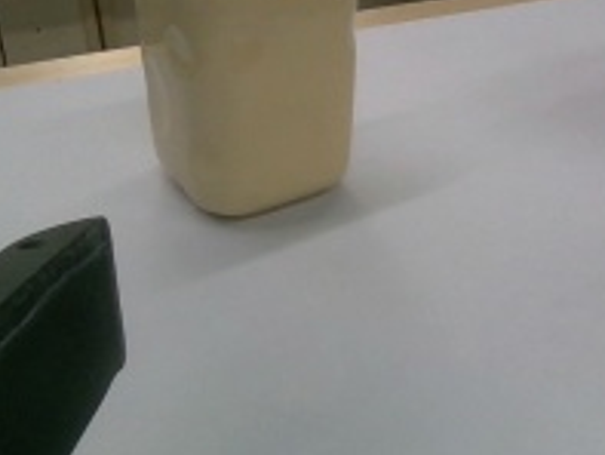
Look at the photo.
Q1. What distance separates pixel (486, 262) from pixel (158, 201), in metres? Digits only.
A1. 0.161

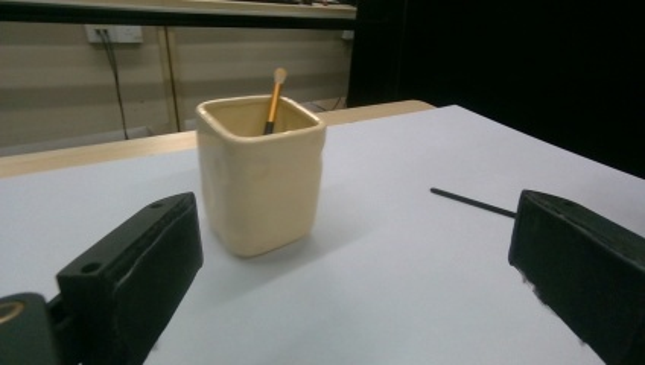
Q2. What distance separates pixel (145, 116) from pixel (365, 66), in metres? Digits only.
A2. 0.966

